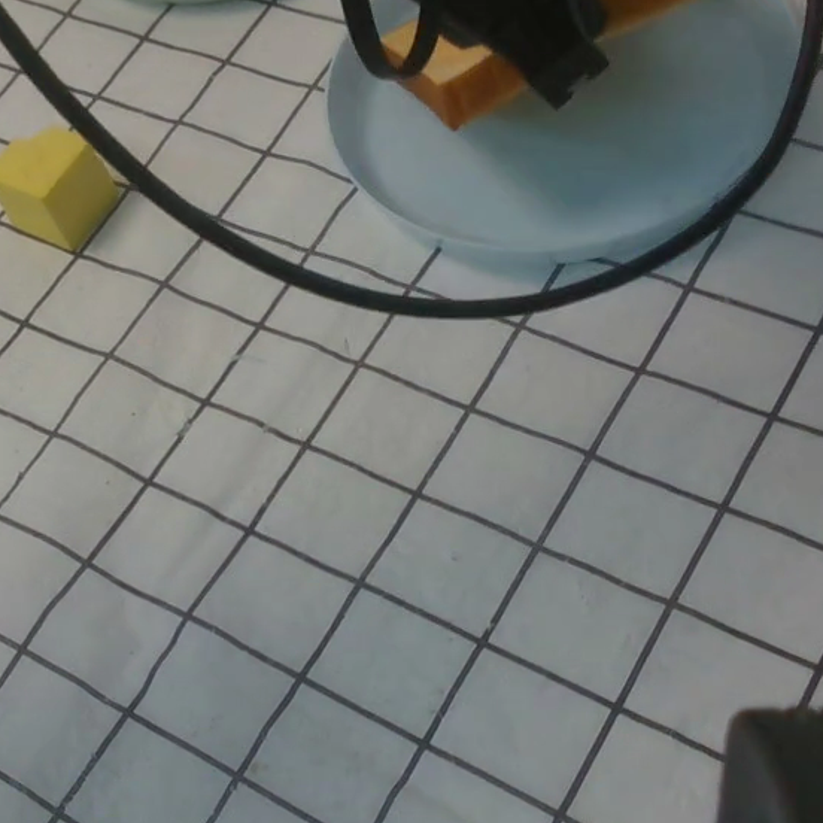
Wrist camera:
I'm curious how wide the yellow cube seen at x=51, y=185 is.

5.0 centimetres

